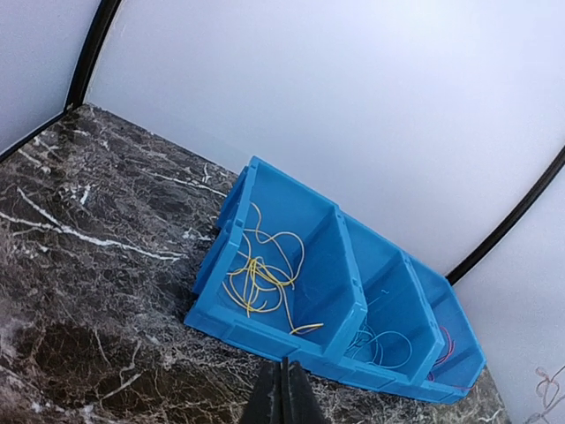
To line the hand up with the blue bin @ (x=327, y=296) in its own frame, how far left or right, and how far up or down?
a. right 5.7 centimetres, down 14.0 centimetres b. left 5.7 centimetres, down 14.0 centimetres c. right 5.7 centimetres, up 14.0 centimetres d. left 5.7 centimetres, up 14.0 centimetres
a
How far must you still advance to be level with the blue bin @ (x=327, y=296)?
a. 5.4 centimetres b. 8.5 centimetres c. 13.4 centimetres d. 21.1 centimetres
d
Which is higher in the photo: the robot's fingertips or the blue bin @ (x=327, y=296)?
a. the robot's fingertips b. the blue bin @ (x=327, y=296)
b
